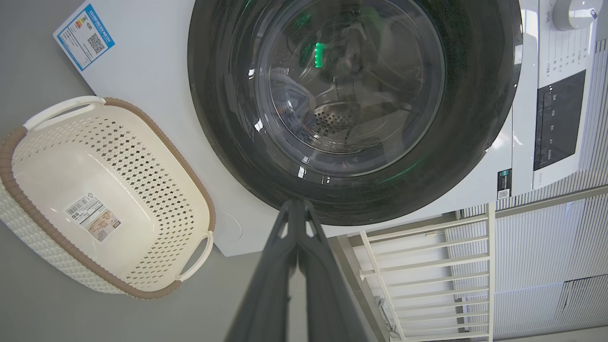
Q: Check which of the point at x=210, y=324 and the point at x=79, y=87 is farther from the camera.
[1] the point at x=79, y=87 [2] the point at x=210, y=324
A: 2
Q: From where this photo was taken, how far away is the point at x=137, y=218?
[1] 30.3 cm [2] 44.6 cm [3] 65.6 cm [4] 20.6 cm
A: 2
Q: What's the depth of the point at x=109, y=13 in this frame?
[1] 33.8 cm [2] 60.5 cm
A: 1
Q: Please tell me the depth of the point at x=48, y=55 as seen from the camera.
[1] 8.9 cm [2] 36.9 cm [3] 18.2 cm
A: 2
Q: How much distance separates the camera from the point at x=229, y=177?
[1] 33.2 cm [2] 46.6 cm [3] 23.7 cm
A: 2
